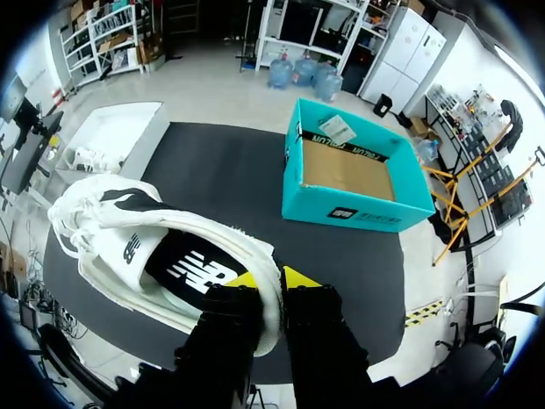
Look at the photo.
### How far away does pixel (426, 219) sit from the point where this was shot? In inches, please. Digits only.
61.5

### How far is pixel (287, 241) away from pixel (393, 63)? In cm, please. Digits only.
304.8

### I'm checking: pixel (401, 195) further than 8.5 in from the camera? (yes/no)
Yes.

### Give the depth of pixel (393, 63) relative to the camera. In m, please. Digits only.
1.685

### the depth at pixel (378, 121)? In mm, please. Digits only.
2214

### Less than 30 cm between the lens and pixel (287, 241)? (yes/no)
No.

